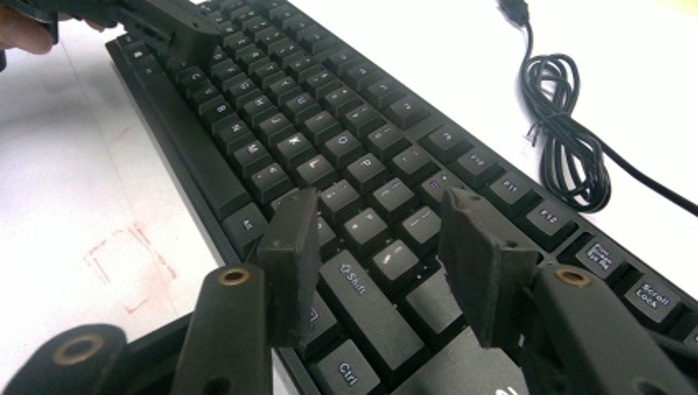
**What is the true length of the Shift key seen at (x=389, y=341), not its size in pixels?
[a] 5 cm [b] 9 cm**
[a]

